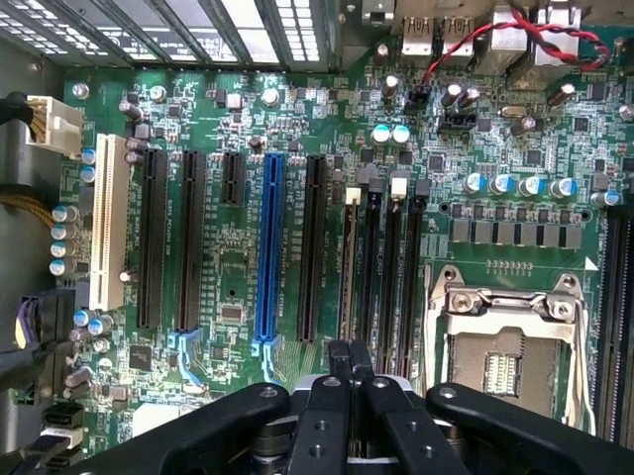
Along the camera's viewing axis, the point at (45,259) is 0.199 m out.
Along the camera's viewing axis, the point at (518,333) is 0.184 m out.
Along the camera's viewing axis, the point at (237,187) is 0.188 m out.
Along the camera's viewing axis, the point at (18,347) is 0.168 m out.
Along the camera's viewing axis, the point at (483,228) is 0.182 m out.
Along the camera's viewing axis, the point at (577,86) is 0.183 m out.
